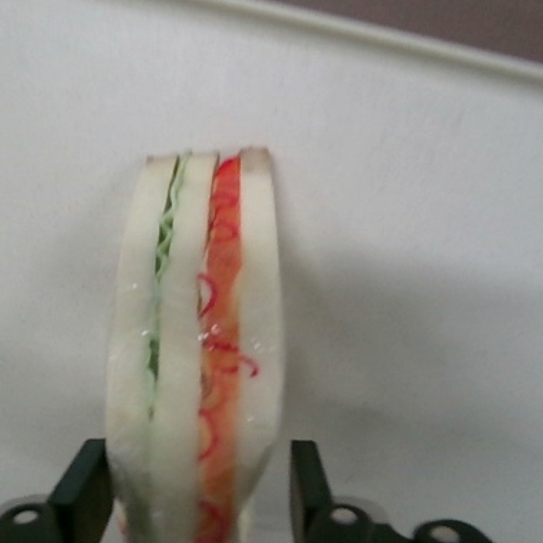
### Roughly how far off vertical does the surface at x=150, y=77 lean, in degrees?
90

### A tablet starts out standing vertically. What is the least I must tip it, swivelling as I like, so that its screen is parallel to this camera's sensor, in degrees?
78

